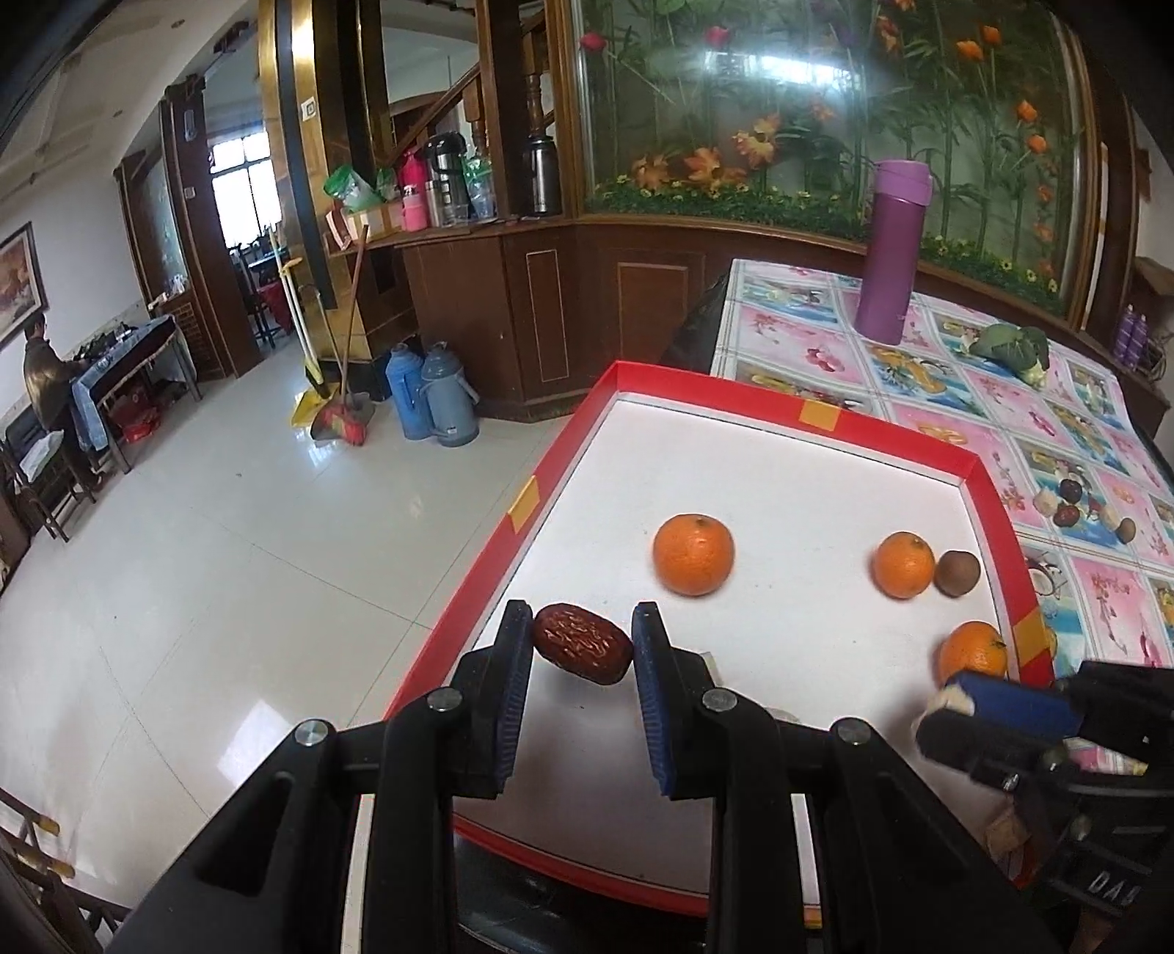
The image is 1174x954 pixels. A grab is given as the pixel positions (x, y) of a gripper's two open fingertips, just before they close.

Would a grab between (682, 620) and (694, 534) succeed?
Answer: Yes

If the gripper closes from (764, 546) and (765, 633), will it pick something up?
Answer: No

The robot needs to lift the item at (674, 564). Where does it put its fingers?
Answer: [[601, 582], [774, 570]]

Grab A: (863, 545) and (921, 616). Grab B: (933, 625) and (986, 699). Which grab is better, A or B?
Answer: A

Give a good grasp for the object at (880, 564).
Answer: [[829, 551], [956, 605]]

